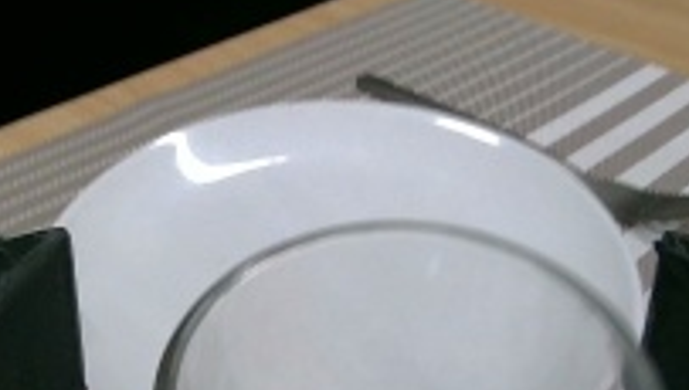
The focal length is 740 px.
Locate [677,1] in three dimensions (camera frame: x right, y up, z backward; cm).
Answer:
(19.8, 11.5, -46.2)

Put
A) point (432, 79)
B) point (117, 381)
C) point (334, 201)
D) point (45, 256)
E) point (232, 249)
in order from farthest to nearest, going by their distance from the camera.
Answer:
1. point (432, 79)
2. point (334, 201)
3. point (232, 249)
4. point (117, 381)
5. point (45, 256)

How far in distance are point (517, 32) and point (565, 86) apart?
2.56 inches

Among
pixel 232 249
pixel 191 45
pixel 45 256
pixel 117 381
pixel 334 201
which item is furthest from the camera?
pixel 191 45

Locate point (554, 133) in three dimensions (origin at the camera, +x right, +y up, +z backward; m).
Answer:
(0.095, 0.027, -0.346)

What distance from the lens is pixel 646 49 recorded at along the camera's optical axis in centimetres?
41.4

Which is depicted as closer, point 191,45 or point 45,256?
point 45,256

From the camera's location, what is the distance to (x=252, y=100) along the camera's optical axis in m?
0.373

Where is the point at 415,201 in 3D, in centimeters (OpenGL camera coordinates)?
(2.8, -0.3, -29.5)

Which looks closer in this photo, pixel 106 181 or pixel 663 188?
pixel 106 181

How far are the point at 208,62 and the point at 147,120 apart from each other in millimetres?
64

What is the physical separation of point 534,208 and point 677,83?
0.153 meters

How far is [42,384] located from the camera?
83 mm

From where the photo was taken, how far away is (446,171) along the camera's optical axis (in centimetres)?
30.5

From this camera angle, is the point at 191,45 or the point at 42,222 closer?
the point at 42,222

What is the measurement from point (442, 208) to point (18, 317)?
0.227 m

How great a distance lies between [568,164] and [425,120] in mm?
64

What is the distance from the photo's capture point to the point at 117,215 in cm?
27.5

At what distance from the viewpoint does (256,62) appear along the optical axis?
406 mm

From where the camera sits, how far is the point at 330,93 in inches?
14.85

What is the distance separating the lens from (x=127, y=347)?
231 mm

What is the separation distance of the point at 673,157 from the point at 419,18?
17.8cm

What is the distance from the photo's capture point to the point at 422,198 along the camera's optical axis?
298 millimetres
